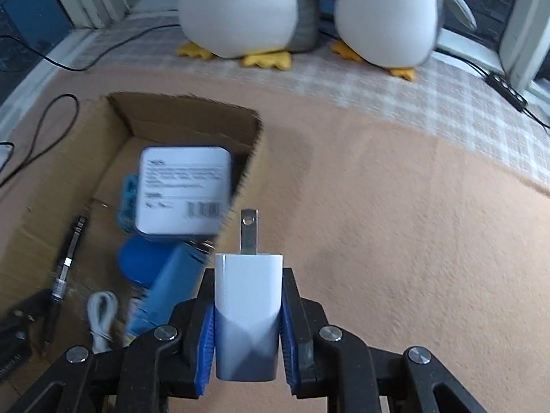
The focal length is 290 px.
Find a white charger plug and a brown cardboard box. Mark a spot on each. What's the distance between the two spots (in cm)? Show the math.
White charger plug: at (247, 278), depth ≈ 9.5 cm
Brown cardboard box: at (99, 153), depth ≈ 26.2 cm
Offset across the image ≈ 16.4 cm
Depth offset = 26.2 - 9.5 = 16.7 cm
Total distance = sqrt(offset across the image^2 + depth offset^2) = sqrt(16.4^2 + 16.7^2) = 23.4 cm
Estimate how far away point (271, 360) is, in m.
0.09
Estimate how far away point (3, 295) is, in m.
0.18
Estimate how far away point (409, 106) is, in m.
0.27
